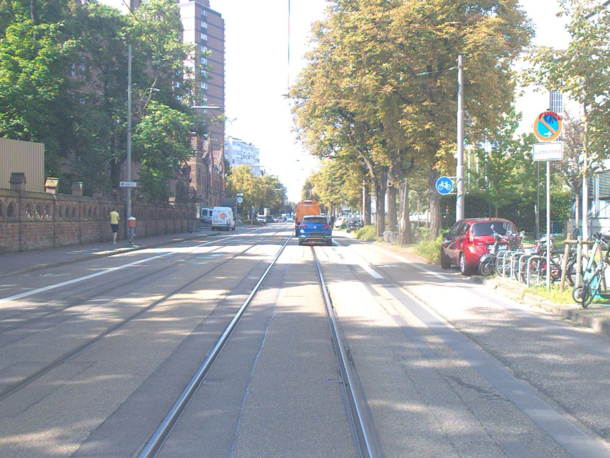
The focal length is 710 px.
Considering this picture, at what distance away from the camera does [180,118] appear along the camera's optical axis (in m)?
47.5

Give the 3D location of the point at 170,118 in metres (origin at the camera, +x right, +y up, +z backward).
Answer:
(-8.92, 7.03, -47.50)

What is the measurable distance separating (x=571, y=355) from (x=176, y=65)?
43127 millimetres

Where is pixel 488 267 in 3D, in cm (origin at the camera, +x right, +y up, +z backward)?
(482, -96, -1854)

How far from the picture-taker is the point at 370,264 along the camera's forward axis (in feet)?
74.1

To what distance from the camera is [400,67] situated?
86.9 feet

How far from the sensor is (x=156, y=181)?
58.8 meters

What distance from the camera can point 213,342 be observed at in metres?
8.62

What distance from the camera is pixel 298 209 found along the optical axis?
54022 mm

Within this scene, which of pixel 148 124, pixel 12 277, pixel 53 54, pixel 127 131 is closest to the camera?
pixel 12 277

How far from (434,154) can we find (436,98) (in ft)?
9.01

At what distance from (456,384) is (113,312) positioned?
21.3ft

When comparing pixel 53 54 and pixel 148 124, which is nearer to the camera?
pixel 53 54

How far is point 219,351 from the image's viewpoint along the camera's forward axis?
8101mm

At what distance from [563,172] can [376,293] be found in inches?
1059

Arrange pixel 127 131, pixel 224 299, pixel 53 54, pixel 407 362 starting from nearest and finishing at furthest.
1. pixel 407 362
2. pixel 224 299
3. pixel 53 54
4. pixel 127 131

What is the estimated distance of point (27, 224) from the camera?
2727cm

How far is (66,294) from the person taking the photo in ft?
46.4

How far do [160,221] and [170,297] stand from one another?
40.5 metres

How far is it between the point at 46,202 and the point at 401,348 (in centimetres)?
2419

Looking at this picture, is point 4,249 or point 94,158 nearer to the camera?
point 4,249

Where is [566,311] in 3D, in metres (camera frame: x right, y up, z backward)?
(4.41, -1.33, -11.91)
